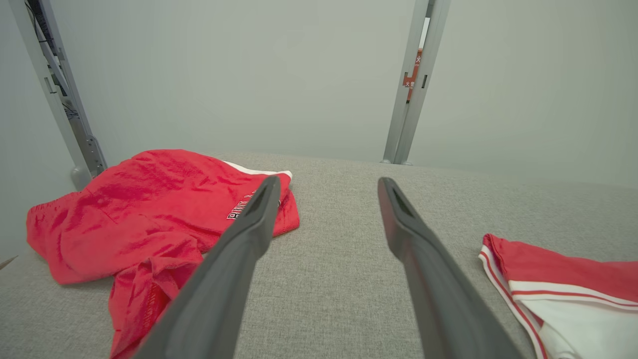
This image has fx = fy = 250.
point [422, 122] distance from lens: 0.714 m
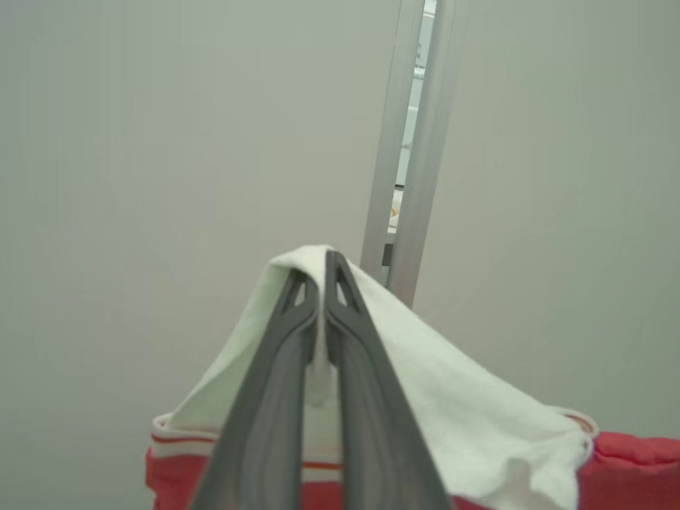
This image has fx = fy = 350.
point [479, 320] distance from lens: 0.515 m
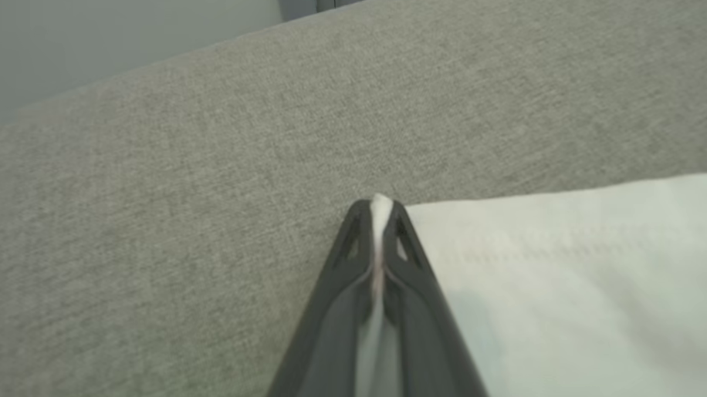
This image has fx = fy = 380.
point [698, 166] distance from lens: 0.100 m
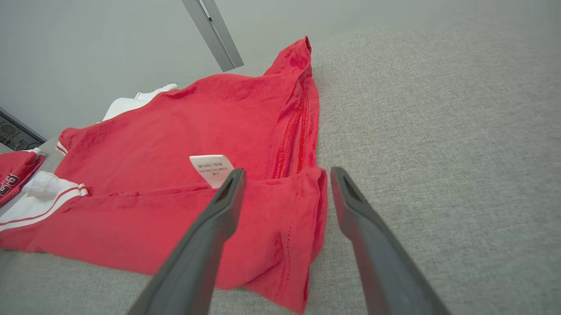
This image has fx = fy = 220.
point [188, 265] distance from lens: 0.061 m
